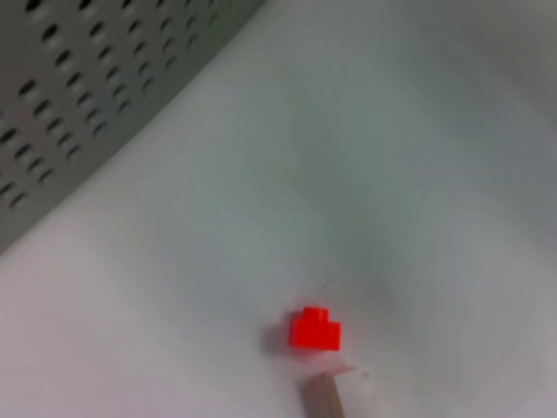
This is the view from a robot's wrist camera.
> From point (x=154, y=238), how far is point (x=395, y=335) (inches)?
approx 3.7 inches
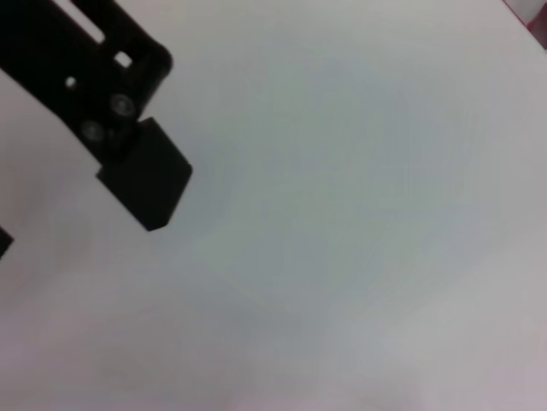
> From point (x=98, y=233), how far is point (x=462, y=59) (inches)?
approx 6.9 inches
